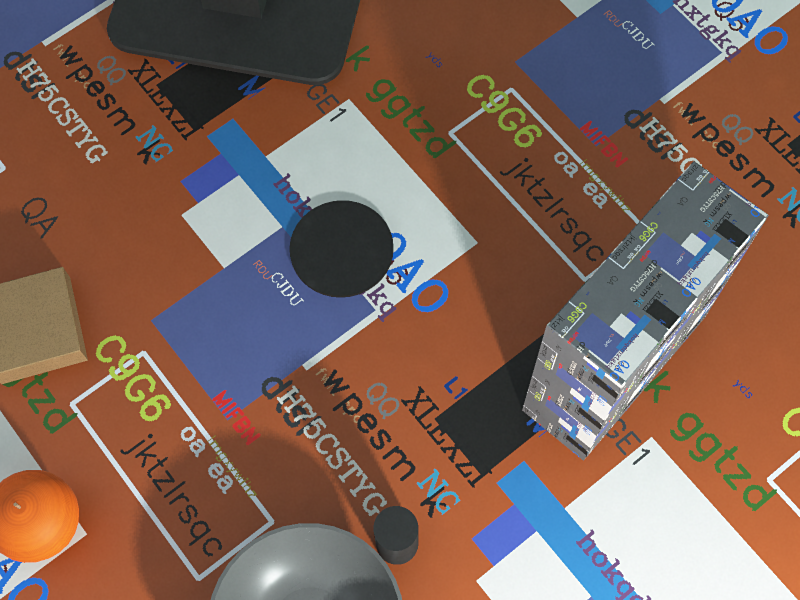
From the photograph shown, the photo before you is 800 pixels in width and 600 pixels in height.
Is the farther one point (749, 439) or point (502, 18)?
point (502, 18)

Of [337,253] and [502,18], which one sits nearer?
[337,253]

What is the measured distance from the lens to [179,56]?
3.664 ft

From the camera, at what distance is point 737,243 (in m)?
0.834

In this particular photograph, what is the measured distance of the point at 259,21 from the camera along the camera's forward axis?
1.128m

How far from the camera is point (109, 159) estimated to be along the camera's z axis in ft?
3.578

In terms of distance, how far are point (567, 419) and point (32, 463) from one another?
1.396 feet

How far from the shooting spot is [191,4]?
113.6 cm

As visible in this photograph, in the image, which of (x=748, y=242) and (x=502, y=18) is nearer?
(x=748, y=242)

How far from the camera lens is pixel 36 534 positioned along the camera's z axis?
91.5 cm

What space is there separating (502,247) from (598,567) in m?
0.277

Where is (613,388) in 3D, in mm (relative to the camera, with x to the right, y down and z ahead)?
(140, 58, 815)

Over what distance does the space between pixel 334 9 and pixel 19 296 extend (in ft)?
1.249

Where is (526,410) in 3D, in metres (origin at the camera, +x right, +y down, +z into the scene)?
(0.101, 0.088, 0.995)

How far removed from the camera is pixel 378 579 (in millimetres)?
930

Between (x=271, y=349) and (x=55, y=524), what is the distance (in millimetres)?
221

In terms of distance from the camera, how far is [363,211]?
1.065 meters
